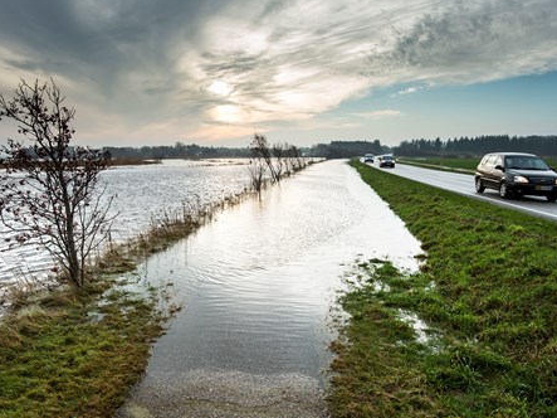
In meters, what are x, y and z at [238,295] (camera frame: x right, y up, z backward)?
(-0.96, -2.03, -8.58)

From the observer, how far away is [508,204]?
16697 millimetres

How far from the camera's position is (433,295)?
314 inches

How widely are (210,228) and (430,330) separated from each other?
39.6 feet

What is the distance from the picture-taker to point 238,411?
432cm

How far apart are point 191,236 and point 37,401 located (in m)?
11.2

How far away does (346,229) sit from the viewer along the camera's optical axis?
53.1 ft

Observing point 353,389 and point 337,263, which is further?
point 337,263

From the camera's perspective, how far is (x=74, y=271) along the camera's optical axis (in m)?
8.66

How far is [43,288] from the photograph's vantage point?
8.94m

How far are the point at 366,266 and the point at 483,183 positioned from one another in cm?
1414

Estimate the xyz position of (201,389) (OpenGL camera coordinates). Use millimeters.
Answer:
(-1013, -2368, -4762)

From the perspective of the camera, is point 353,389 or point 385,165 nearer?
point 353,389

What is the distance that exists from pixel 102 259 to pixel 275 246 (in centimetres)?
584

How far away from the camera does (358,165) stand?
8070 cm

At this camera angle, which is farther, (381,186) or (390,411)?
(381,186)

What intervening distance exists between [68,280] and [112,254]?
2.92 m

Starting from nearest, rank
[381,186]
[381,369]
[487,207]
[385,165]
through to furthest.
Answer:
[381,369], [487,207], [381,186], [385,165]

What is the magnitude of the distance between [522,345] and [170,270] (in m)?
8.47

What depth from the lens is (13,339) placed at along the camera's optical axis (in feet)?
19.6

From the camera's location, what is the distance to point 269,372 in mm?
5245

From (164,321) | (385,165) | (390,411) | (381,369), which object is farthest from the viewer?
(385,165)

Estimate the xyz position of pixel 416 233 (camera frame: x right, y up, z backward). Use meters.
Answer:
(5.41, -0.97, -14.72)
